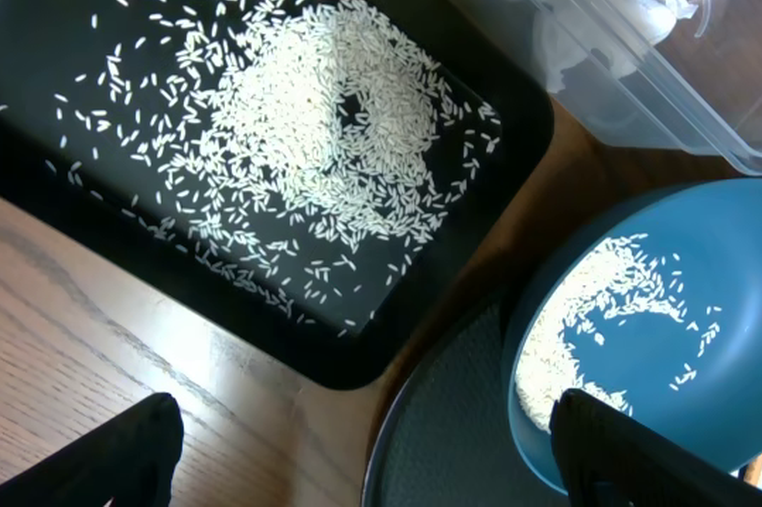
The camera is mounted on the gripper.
Q: What forward distance along the gripper's pointing direction separates the fingertips from the small teal bowl at pixel (737, 225)? Tell me briefly.
A: 171 millimeters forward.
Q: to reach the small teal bowl at pixel (737, 225) do the jaws go right? Answer yes or no.
A: yes
